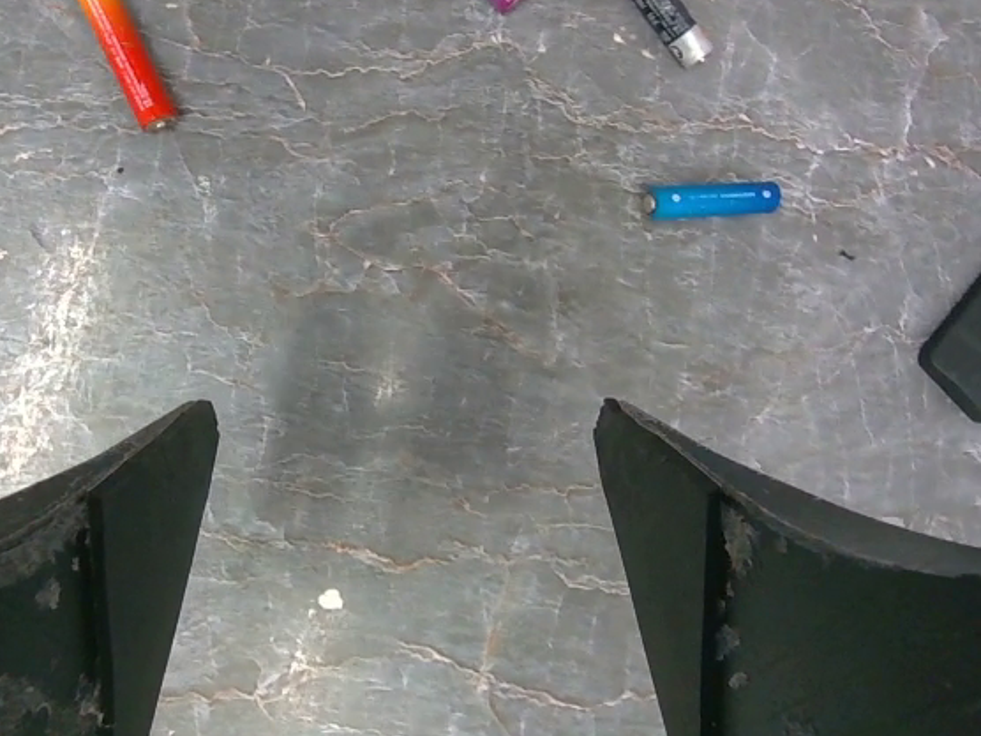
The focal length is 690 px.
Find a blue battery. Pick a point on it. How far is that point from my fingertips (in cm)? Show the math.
Where the fingertips would meet: at (402, 419), depth ~ 14.9 cm
Blue battery: at (696, 200), depth ~ 21.0 cm
Forward = object depth - fingertip depth = 21.0 - 14.9 = 6.1 cm
Right of the fingertips ~ 8.8 cm
Down from the fingertips ~ -5.9 cm
Distance = sqrt(forward**2 + right**2 + down**2) = sqrt(6.1**2 + 8.8**2 + (-5.9)**2) = 12.2 cm
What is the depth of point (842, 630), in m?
0.067
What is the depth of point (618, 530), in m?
0.137
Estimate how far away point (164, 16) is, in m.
0.191
